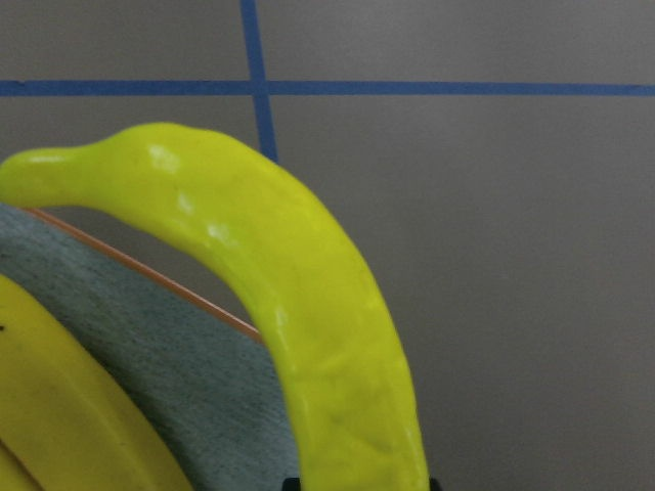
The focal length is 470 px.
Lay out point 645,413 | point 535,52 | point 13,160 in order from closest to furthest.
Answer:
point 13,160 → point 645,413 → point 535,52

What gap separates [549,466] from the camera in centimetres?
28.6

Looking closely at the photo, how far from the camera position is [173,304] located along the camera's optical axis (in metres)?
0.202

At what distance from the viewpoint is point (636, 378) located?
0.315m

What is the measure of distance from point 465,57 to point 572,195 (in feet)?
0.415

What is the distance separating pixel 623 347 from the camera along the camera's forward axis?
319 mm

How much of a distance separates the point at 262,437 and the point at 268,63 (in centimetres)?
22.5

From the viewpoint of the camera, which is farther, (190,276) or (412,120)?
(412,120)

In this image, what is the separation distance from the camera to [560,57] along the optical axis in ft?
1.211

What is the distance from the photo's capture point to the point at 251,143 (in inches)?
11.42

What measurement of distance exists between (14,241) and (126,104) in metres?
0.119

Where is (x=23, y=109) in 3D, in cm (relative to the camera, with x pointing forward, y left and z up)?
(26.3, 16.9, 7.7)

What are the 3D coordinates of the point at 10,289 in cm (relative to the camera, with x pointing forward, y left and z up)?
(17.1, 11.4, -1.5)

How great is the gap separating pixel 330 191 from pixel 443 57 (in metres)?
0.139

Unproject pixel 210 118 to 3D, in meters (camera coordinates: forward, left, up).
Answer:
(0.288, 0.071, 0.078)

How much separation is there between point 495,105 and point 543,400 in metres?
0.204

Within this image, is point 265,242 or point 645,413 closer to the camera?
point 265,242

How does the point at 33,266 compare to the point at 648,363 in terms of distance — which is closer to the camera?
the point at 33,266

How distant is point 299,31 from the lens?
31.7cm

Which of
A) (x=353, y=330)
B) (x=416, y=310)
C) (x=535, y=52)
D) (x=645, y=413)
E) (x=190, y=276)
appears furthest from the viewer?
(x=535, y=52)

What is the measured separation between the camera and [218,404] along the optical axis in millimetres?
205

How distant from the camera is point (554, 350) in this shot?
306mm

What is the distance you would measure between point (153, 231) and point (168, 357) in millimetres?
90
